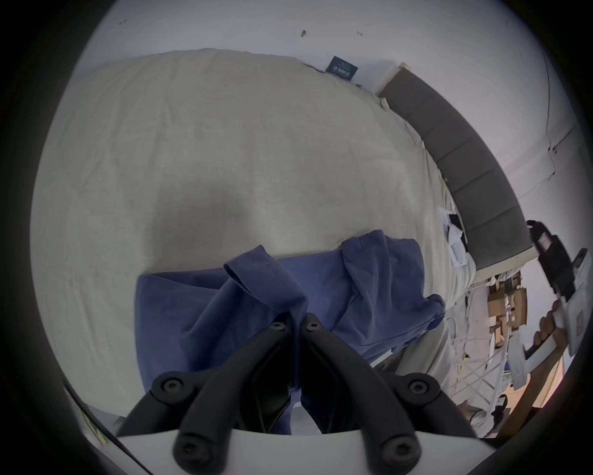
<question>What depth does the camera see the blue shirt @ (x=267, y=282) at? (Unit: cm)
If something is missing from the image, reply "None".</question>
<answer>about 11.5 cm</answer>
